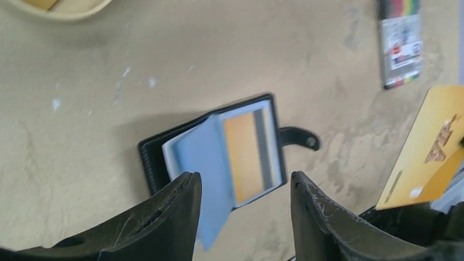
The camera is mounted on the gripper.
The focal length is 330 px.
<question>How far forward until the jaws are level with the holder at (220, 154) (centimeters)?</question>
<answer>Approx. 10 cm.</answer>
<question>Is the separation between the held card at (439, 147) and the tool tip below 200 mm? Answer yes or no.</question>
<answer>Yes.</answer>
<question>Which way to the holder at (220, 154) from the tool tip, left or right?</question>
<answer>Left.</answer>
